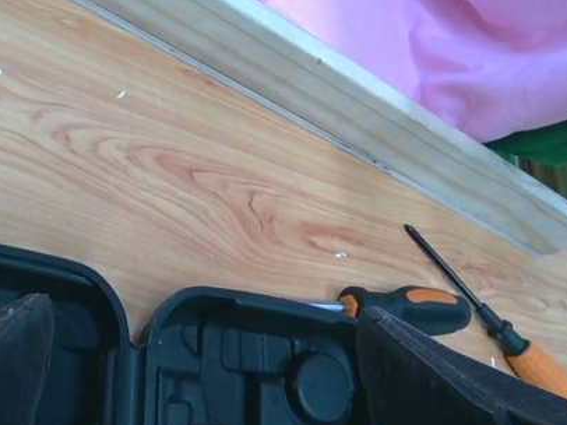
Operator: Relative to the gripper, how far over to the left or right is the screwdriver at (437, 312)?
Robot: right by 14 cm
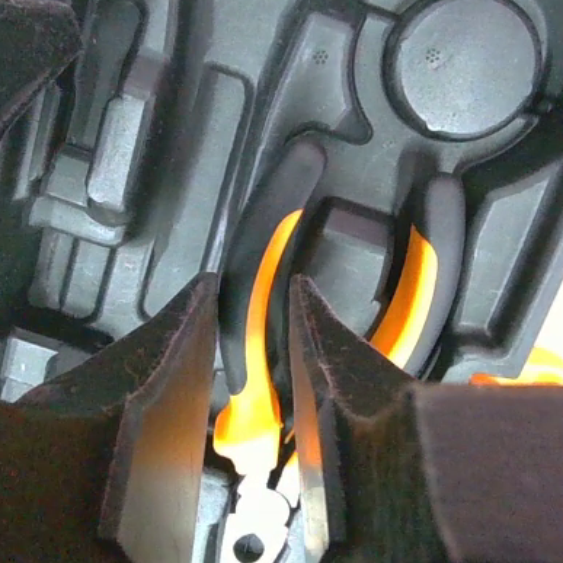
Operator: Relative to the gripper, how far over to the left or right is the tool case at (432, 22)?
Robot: right by 4 cm
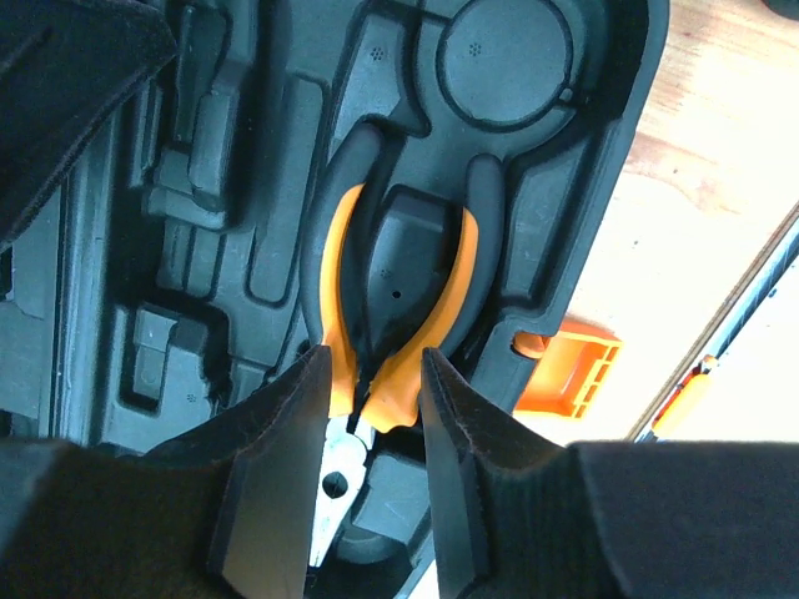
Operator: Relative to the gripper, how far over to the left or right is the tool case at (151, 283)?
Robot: left by 8 cm
